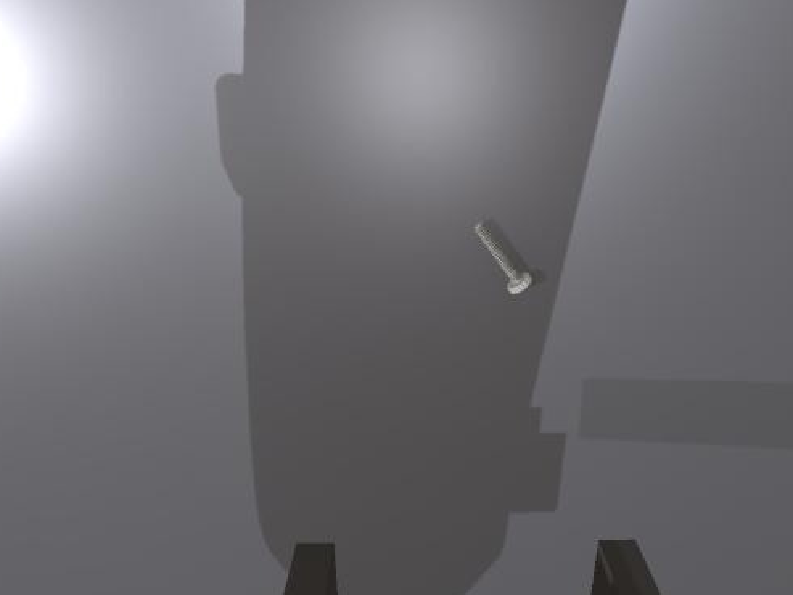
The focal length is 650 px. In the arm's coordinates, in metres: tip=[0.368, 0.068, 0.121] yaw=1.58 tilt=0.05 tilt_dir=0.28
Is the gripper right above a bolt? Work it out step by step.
Bolt: at (502, 259)
Going straight down, the gripper lands at: (443, 387)
Offset right in the picture: about 0.015 m
Offset up in the picture: about 0.043 m
Picture right, in the arm's axes = (cos(yaw), sin(yaw)) = (cos(1.58), sin(1.58)) = (-0.009, 1.000)
Picture up, in the arm's axes = (-sin(yaw), cos(yaw)) = (-1.000, -0.009)
Move = offset right * picture right + offset up * picture up = 0.015 * (-0.009, 1.000) + 0.043 * (-1.000, -0.009) = (-0.043, 0.015) m
Target = tip + move = (0.368, 0.068) + (-0.043, 0.015) = (0.325, 0.083) m
Distance to move = sqrt((-0.043)^2 + 0.015^2) = 0.046 m
Lined up (within 0.02 m)? 0.046 >= 0.02, so no
